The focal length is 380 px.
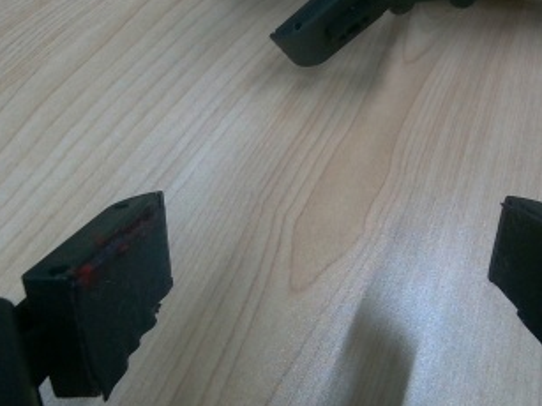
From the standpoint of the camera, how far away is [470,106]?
0.565 ft

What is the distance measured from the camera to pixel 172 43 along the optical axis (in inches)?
6.85

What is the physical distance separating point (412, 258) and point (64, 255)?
106 mm

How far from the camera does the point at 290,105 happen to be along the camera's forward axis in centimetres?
16.2

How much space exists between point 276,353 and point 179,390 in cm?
2.8

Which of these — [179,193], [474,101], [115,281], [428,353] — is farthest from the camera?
[474,101]

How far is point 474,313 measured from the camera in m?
0.122

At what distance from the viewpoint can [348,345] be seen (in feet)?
0.375

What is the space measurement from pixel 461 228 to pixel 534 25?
0.159m

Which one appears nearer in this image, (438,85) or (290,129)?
(290,129)

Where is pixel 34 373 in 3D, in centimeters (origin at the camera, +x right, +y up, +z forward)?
(-3.7, -2.7, 6.3)

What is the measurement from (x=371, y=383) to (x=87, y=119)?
0.135 m

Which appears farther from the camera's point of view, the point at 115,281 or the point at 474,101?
the point at 474,101

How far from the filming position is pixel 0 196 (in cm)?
12.9

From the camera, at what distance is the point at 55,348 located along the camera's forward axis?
64 mm

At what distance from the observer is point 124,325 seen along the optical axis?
0.074 metres

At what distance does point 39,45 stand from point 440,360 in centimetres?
19.5

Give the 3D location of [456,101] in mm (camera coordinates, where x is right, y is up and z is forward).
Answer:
(87, 47, 173)

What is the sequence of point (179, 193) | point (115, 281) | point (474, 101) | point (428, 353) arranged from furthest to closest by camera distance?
point (474, 101) > point (179, 193) > point (428, 353) > point (115, 281)

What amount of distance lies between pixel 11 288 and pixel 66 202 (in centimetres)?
3.0

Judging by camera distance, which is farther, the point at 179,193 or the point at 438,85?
the point at 438,85

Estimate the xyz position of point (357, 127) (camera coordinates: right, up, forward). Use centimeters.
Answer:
(3.6, 3.2, 15.9)

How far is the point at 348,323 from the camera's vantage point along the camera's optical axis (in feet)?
0.386
